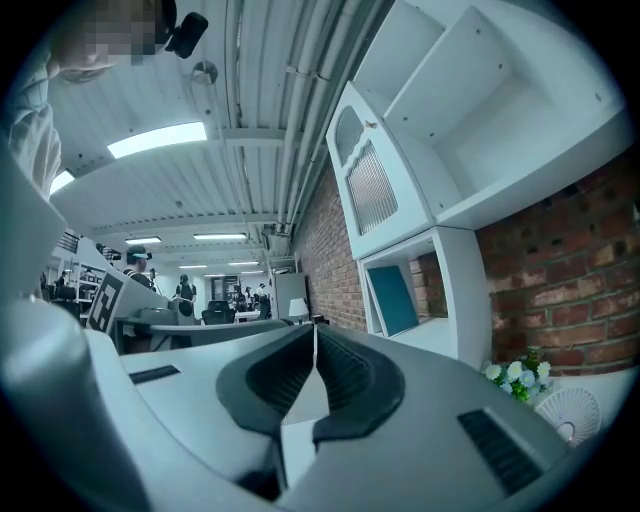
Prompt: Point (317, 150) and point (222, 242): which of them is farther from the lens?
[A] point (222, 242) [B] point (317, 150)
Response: A

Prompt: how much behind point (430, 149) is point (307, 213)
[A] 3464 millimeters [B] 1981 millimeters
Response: B

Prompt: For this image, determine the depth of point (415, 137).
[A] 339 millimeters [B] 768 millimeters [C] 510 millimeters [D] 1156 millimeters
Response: A

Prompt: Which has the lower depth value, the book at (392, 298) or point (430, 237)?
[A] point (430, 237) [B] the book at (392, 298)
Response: A

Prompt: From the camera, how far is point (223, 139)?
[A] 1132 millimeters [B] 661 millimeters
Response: A

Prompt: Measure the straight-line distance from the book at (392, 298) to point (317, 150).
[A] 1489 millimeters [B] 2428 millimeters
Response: A

